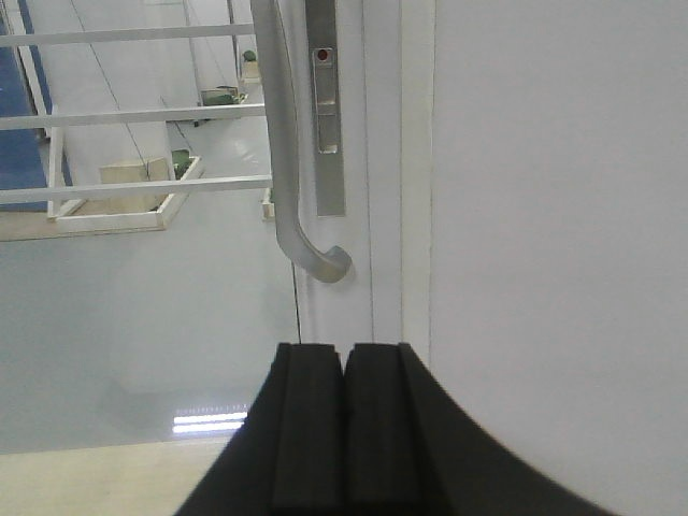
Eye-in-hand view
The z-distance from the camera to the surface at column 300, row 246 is 442 millimeters.
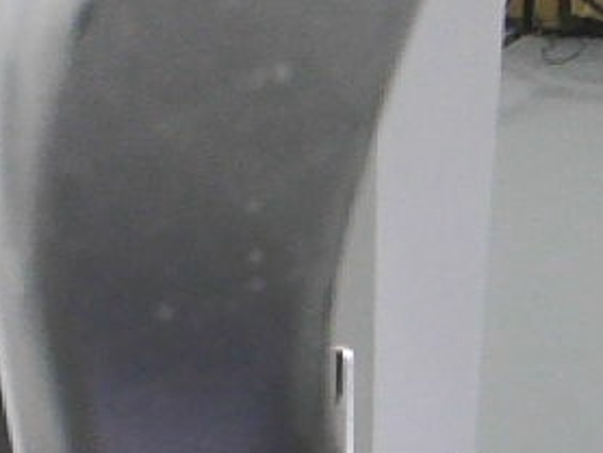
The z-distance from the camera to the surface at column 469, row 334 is 324 millimeters.
